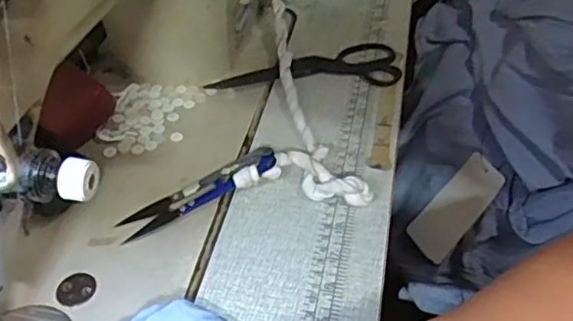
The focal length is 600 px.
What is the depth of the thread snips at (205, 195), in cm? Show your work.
Edge pixels: (121, 244), (275, 163)
Actual size parallel to the image plane ≈ 12.2 cm
Apparent size = √((275 - 121)² + (244 - 163)²) = 174 px
Distance = focal length · actual size / apparent size = 600 · 12.2 / 174 = 42.1 cm
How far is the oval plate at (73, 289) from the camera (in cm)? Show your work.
Edge pixels: (56, 289), (95, 289)
Actual size parallel to the image plane ≈ 2.5 cm
Apparent size = 95 - 56 = 39 px
Distance = focal length · actual size / apparent size = 600 · 2.5 / 39 = 38.5 cm
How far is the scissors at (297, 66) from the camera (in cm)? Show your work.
Edge pixels: (205, 85), (397, 81)
Actual size parallel to the image plane ≈ 17.4 cm
Apparent size = √((397 - 205)² + (85 - 81)²) = 192 px
Distance = focal length · actual size / apparent size = 600 · 17.4 / 192 = 54.4 cm
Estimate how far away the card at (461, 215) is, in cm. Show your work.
Edge pixels: (495, 168), (420, 251)
Actual size parallel to the image plane ≈ 11.6 cm
Apparent size = √((495 - 420)² + (251 - 168)²) = 112 px
Distance = focal length · actual size / apparent size = 600 · 11.6 / 112 = 62.1 cm
